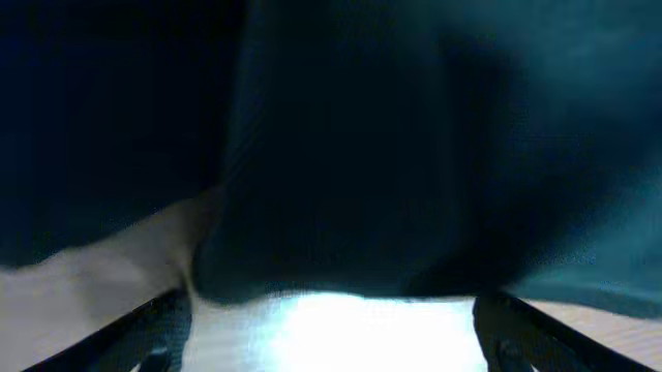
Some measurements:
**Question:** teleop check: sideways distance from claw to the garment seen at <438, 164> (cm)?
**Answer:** 3.0 centimeters to the right

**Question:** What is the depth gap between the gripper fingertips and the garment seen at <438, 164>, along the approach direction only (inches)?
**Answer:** 0.6 inches

